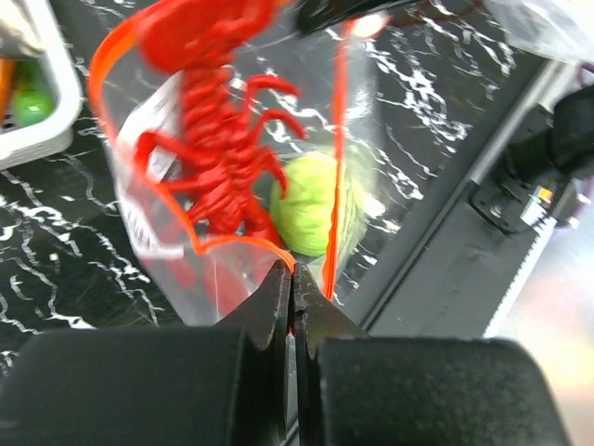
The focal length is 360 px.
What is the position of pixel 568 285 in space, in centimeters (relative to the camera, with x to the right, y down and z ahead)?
(35.8, 7.9, 47.4)

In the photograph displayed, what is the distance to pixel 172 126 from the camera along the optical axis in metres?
0.20

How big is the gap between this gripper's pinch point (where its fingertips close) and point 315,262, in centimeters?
22.2

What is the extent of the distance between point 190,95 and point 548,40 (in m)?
0.48

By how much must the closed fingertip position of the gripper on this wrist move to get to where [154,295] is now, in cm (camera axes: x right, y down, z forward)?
(-14.2, 4.9, 21.1)

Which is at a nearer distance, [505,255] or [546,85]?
[505,255]

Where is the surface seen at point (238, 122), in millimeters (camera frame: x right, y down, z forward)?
(-37, -65, 226)

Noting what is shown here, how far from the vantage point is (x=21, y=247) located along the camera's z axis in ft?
1.12

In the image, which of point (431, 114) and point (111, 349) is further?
point (431, 114)

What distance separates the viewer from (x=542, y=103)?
52.1 cm

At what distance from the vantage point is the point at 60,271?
0.35 m

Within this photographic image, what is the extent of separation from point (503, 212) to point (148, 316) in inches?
17.24

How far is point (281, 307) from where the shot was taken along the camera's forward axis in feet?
0.32

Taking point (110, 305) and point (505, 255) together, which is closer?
point (110, 305)

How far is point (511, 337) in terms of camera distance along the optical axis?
44.1cm

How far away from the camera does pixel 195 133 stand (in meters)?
0.21

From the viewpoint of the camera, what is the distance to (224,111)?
20.8 centimetres

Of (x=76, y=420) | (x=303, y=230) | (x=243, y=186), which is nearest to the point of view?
(x=76, y=420)

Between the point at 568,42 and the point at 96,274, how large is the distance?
0.60 m

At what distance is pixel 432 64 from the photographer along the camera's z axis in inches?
19.38

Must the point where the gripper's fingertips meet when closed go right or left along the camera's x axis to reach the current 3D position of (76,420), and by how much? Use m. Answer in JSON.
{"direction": "left", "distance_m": 0.016}

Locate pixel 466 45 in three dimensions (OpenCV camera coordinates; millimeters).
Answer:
(240, -258, 512)

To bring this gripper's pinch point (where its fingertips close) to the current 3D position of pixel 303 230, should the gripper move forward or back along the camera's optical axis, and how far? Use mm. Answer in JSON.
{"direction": "forward", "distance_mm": 173}

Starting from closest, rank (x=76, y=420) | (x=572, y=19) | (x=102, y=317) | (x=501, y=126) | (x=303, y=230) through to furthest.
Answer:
(x=76, y=420)
(x=303, y=230)
(x=102, y=317)
(x=572, y=19)
(x=501, y=126)

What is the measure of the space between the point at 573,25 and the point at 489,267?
0.990 feet

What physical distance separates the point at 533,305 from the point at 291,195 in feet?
1.18

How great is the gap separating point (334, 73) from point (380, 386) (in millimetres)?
473
